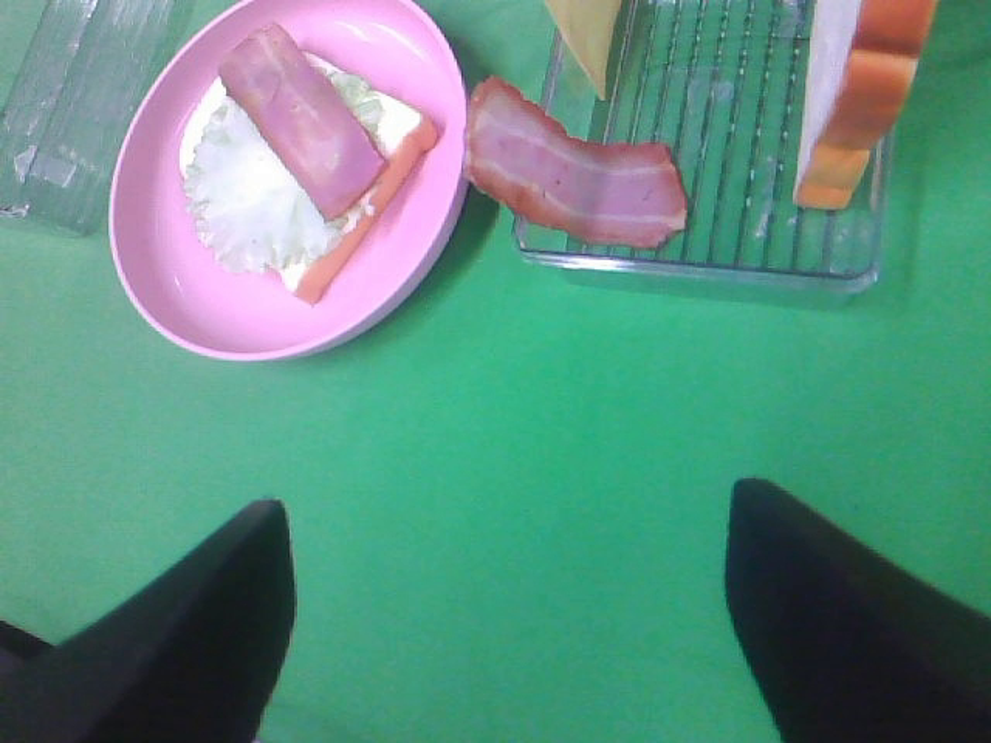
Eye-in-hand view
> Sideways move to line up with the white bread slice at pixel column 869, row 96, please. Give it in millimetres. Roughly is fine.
95 right
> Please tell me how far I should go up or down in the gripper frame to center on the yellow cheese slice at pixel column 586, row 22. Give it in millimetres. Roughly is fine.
83 up
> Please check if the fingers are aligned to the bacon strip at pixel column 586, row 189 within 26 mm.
No
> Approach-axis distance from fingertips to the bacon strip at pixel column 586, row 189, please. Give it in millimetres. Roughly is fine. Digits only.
238
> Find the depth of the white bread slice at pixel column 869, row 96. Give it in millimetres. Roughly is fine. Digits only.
194
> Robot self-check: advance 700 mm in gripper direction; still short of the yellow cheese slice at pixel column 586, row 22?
No
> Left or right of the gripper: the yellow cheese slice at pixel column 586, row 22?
right
